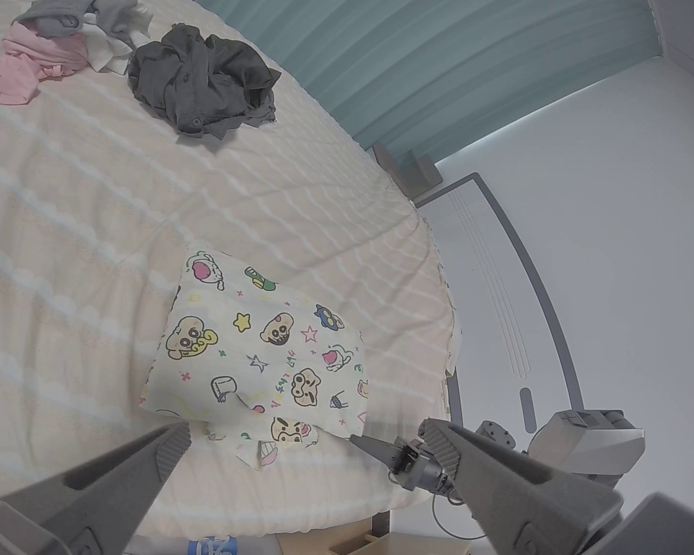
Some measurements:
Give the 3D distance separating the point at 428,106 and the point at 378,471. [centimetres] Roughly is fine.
179 centimetres.
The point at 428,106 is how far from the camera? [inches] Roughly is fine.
55 inches.
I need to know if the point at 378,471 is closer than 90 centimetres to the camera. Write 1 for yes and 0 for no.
1
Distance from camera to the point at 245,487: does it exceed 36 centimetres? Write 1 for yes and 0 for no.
0
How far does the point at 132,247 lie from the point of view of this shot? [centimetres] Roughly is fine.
22 centimetres.
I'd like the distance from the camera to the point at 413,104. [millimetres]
1386 millimetres.
